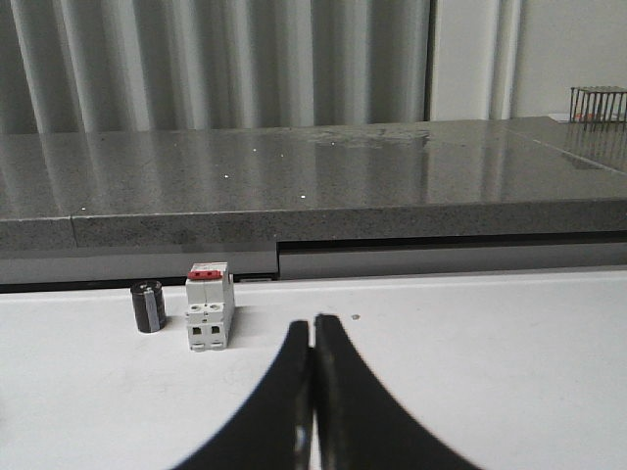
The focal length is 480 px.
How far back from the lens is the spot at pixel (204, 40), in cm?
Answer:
Roughly 100.7cm.
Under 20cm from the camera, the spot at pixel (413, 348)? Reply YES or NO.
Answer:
NO.
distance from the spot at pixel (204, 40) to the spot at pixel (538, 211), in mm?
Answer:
Roughly 758mm.
